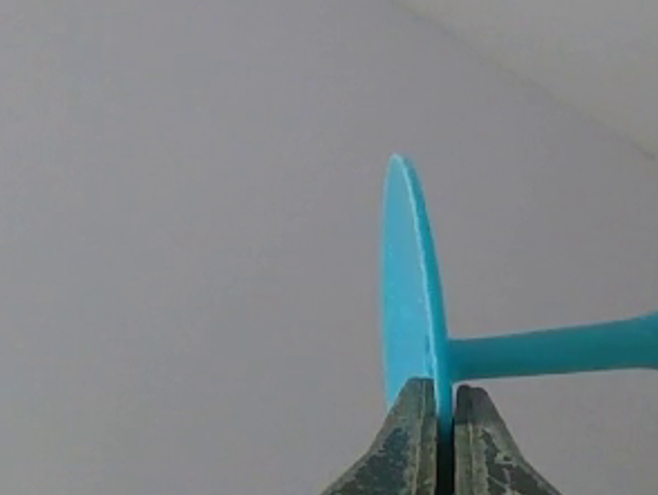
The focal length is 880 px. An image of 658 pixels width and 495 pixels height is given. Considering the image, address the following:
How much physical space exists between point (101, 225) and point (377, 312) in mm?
129

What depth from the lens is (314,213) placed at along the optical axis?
426 millimetres

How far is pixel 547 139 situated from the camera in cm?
50.5

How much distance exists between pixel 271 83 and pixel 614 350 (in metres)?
0.321

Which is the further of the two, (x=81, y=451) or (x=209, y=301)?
(x=209, y=301)

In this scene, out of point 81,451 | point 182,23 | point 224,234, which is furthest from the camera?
point 182,23

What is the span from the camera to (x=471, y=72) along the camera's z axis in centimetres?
49.7

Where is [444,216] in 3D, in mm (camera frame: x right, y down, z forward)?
(61, -16, 457)

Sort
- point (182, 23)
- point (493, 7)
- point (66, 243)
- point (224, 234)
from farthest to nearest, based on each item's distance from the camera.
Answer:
point (493, 7) > point (182, 23) > point (224, 234) > point (66, 243)

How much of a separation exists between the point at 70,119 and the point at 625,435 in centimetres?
31.9

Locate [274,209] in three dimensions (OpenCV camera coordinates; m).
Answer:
(-0.024, -0.017, 0.419)

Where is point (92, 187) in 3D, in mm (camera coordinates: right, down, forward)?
(-99, -25, 393)

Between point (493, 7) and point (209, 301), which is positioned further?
point (493, 7)

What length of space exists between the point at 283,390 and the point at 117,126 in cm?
13.8

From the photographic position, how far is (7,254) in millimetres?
372

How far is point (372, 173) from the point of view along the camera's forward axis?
17.60 inches

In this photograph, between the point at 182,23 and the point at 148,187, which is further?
the point at 182,23

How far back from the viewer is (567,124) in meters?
0.517

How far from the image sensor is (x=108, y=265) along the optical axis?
15.04 inches

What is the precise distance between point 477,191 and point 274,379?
0.159m

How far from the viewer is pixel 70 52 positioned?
412 mm

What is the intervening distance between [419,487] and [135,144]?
332 mm

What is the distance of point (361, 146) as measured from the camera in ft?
1.477
